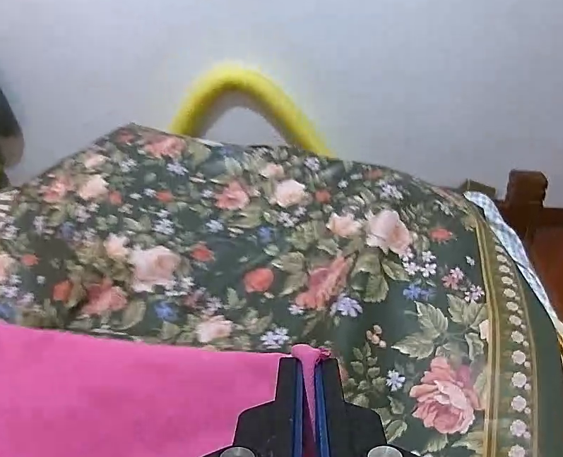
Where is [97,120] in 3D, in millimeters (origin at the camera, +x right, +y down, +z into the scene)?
(-642, -385, 1406)

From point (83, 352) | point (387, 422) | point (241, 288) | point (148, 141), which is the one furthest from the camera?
point (148, 141)

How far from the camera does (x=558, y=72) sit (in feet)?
3.632

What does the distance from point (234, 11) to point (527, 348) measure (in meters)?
1.197

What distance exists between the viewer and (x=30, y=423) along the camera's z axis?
14.1 cm

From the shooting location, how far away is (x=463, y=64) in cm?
116.1

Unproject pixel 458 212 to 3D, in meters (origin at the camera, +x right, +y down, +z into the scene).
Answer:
(0.189, -0.019, 0.440)

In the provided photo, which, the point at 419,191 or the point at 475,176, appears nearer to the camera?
the point at 419,191

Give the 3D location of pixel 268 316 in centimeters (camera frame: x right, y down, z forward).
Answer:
(-1.1, 7.7, 37.7)

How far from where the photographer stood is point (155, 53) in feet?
4.137

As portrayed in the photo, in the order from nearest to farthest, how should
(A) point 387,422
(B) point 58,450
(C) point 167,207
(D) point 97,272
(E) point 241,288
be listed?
1. (B) point 58,450
2. (A) point 387,422
3. (E) point 241,288
4. (D) point 97,272
5. (C) point 167,207

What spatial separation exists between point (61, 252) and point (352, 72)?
3.295 feet

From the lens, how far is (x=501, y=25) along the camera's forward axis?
1.071 metres

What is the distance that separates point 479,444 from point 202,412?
19.5 cm

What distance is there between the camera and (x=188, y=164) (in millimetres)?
602

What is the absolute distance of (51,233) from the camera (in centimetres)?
52.7

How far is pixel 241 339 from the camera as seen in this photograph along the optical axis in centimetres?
35.2

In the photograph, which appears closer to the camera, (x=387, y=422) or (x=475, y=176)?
(x=387, y=422)

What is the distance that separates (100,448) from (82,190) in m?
0.487

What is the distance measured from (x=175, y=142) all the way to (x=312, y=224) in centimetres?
30.7

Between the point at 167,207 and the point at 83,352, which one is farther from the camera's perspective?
the point at 167,207

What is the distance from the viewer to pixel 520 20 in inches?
41.27

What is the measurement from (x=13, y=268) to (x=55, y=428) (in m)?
0.460
